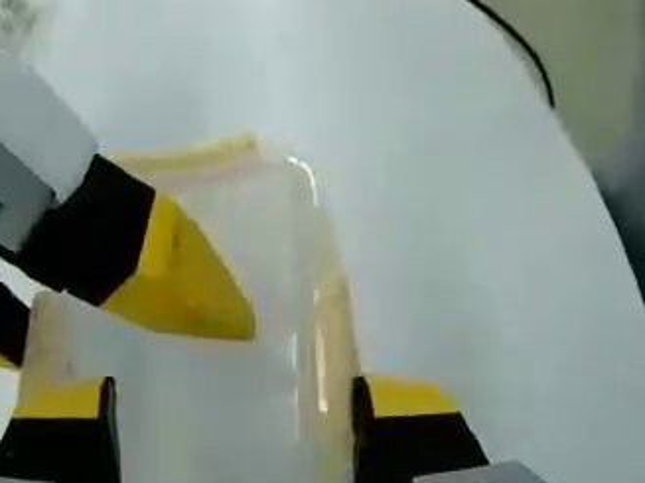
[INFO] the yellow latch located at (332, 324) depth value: 19.7 centimeters.
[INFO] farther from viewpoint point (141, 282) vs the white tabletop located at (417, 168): The white tabletop located at (417, 168).
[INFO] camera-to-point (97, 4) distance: 37.5 centimeters.
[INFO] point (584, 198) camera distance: 20.8 centimeters.
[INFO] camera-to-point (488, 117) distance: 23.9 centimeters.
